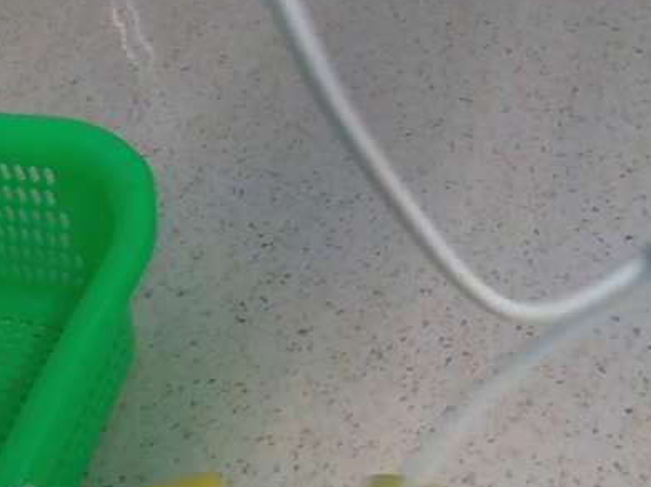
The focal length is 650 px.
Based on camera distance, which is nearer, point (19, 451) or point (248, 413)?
point (19, 451)

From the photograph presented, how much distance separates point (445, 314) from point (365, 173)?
0.103m

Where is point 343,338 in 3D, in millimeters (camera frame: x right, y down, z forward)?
(8, 45, 305)

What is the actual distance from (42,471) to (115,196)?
0.351 feet

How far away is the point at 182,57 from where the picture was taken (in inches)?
18.15

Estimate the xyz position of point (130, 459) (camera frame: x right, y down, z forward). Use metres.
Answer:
(-0.084, 0.093, 0.271)

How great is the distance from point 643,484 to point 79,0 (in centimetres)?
51.6

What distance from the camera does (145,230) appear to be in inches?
8.95

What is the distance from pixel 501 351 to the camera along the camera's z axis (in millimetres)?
296

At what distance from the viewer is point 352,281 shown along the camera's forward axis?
325mm

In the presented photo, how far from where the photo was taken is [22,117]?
270 millimetres

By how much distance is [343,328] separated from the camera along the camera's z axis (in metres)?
0.308

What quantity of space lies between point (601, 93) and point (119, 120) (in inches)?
11.90

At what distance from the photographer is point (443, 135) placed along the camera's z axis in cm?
39.0

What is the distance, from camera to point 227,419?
0.281 m

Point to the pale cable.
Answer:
(511, 313)

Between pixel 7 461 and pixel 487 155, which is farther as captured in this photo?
pixel 487 155

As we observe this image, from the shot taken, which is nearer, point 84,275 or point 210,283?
point 84,275
